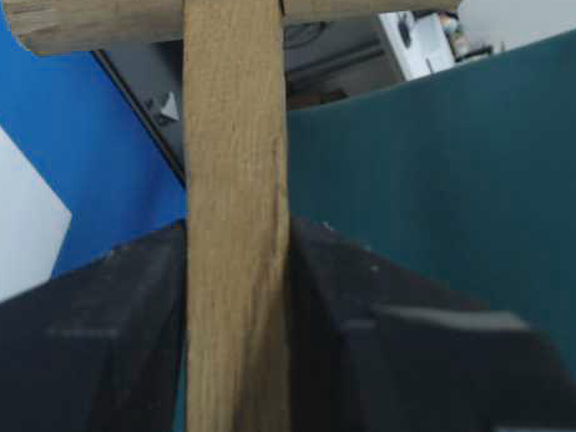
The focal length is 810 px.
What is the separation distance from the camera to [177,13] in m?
0.16

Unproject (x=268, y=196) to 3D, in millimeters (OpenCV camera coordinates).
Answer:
(-3, -3, 140)

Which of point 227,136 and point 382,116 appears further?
point 382,116

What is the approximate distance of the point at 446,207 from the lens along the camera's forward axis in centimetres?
59.3

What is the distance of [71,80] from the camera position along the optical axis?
1.887 feet

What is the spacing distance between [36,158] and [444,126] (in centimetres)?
32.0

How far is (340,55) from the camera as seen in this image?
7.363ft

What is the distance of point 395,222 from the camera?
0.60 metres

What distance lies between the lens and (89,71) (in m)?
0.60

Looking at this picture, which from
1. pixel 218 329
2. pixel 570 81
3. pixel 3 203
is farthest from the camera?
pixel 570 81

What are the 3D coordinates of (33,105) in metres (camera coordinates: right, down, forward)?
(-0.164, -0.072, 0.514)

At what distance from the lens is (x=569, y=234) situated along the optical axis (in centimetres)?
53.7

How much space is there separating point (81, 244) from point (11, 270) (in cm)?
8.5

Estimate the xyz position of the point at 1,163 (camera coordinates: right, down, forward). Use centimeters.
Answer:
(-16.3, -3.0, 45.3)

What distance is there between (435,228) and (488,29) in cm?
160.1

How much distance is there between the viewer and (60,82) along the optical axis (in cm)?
55.8

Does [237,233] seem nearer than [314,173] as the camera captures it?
Yes

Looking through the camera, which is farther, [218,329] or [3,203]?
[3,203]

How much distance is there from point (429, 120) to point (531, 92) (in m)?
0.08

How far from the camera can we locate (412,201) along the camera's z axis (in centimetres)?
61.1

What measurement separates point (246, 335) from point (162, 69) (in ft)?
2.04

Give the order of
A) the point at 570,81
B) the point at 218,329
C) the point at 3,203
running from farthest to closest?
the point at 570,81, the point at 3,203, the point at 218,329

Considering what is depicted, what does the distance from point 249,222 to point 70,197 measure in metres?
0.41
